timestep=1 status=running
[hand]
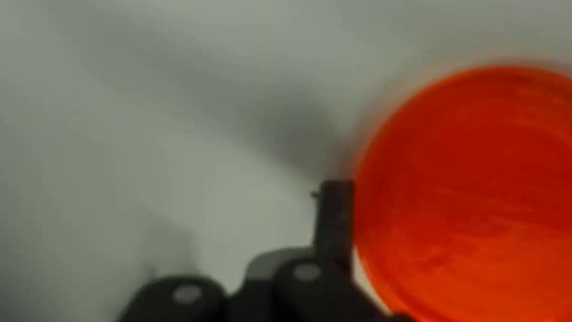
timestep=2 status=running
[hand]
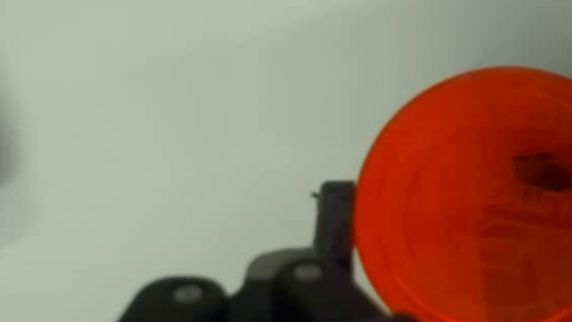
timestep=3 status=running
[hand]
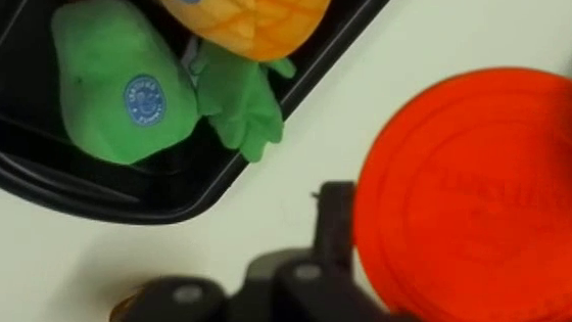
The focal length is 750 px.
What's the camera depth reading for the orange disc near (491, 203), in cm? 16.4
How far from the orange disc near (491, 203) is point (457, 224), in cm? 0.9
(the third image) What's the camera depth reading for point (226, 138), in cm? 38.5
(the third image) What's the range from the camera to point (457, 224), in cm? 16.5
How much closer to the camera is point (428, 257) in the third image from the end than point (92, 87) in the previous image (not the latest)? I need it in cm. 19.1
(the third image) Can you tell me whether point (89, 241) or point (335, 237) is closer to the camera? point (335, 237)
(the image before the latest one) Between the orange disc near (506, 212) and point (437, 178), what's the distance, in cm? 1.7
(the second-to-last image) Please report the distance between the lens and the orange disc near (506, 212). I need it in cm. 16.1
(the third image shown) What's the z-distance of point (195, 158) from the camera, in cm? 43.3
